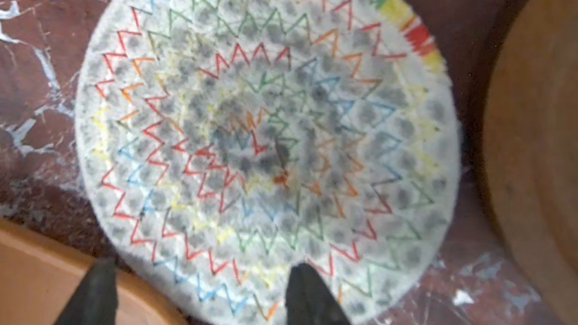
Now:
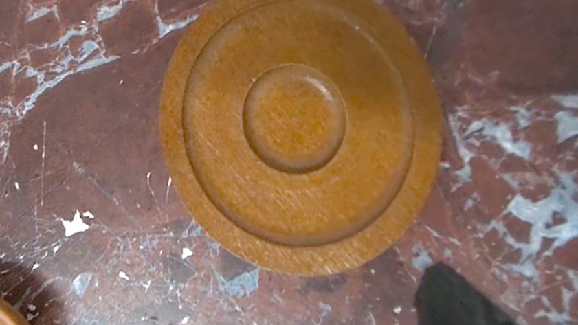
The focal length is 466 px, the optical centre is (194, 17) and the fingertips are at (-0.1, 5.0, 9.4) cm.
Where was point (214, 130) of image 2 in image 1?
out of view
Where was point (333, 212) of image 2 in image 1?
out of view
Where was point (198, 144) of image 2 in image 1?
[549, 152]
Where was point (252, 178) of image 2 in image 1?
out of view
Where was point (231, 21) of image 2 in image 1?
out of view
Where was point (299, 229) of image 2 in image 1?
out of view
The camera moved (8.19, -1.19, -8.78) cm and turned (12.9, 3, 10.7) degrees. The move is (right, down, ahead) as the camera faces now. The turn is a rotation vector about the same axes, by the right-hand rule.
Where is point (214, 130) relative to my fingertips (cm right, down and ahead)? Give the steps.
Match in image 1: out of view, so can't triangulate
Estimated depth ~ 19.3 cm
Right of the camera ~ 0.8 cm
Down from the camera ~ 4.4 cm
From the fingertips = (right, down, depth) - fingertips = (0.8, 4.4, 19.3) - (-0.1, 5.0, 9.4) = (0.9, -0.6, 9.9) cm
Would closing now pinch that exact spot? no
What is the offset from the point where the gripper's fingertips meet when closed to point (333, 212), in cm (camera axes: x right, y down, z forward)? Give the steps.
Match in image 1: out of view, so can't triangulate
Estimated depth ~ 17.9 cm
Right of the camera ~ 5.4 cm
Down from the camera ~ 7.0 cm
From the fingertips = (right, down, depth) - fingertips = (5.4, 7.0, 17.9) - (-0.1, 5.0, 9.4) = (5.5, 2.0, 8.5) cm
Would closing now pinch that exact spot? no
